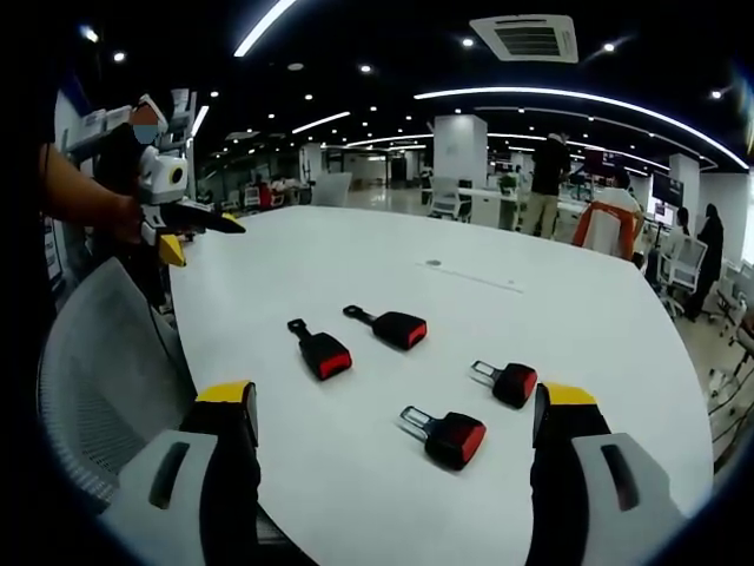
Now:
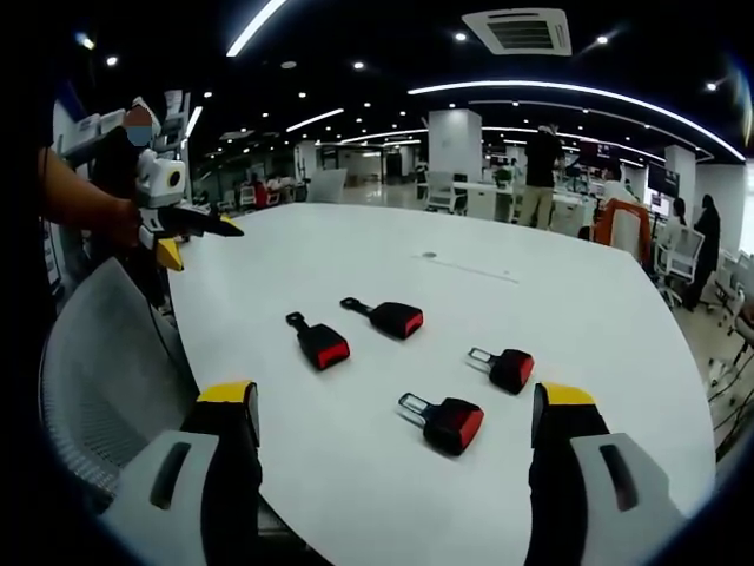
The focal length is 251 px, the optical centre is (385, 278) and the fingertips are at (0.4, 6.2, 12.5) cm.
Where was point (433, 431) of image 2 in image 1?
[435, 446]
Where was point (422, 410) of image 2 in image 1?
[424, 424]
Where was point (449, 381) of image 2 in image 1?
[452, 394]
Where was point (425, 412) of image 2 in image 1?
[427, 426]
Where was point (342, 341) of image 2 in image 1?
[344, 351]
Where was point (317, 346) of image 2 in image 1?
[319, 355]
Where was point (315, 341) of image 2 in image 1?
[317, 350]
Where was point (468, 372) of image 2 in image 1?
[471, 385]
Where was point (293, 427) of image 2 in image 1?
[294, 436]
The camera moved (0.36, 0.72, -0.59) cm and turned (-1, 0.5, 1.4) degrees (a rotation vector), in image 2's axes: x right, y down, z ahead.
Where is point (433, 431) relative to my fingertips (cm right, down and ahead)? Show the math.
Match in image 1: (435, 446)
Lens distortion: too large to triangulate
Estimated depth ~ 19.7 cm
Right of the camera ~ 4.5 cm
Down from the camera ~ 14.1 cm
Offset = (right, down, depth) - fingertips = (4.5, 14.1, 19.7) - (0.4, 6.2, 12.5) = (4.1, 7.9, 7.2) cm
Would the fingertips close on that exact spot? no
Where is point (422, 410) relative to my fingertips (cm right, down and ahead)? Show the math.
Match in image 1: (424, 424)
Lens distortion: too large to triangulate
Estimated depth ~ 23.7 cm
Right of the camera ~ 3.9 cm
Down from the camera ~ 14.0 cm
Offset = (right, down, depth) - fingertips = (3.9, 14.0, 23.7) - (0.4, 6.2, 12.5) = (3.5, 7.8, 11.2) cm
Would the fingertips close on that exact spot? no
